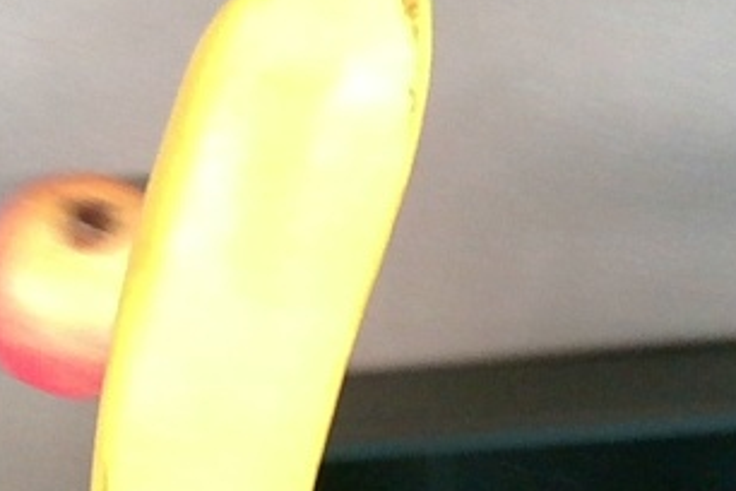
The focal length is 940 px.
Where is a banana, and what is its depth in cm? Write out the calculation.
Pixel: (282, 169)
Endpoints: (119, 319), (345, 367)
Span in the image = √((345 - 119)² + (367 - 319)²) = 231 px
Physical span ≈ 3.3 cm
Depth = focal length · physical span / span in the image = 940 · 3.3 / 231 = 13.4 cm
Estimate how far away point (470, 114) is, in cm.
35.6
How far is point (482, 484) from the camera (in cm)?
37.6
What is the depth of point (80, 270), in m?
0.30
